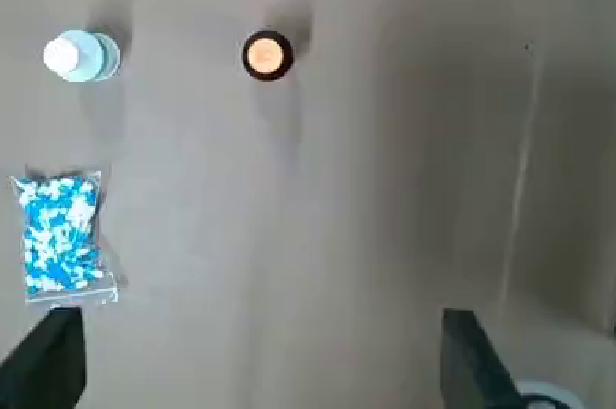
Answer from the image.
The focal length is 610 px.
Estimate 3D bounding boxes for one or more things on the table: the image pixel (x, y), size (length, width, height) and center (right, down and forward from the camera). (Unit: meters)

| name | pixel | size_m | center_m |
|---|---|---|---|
| white bottle | [74, 55] | [0.042, 0.039, 0.093] | [-0.200, -0.133, 0.536] |

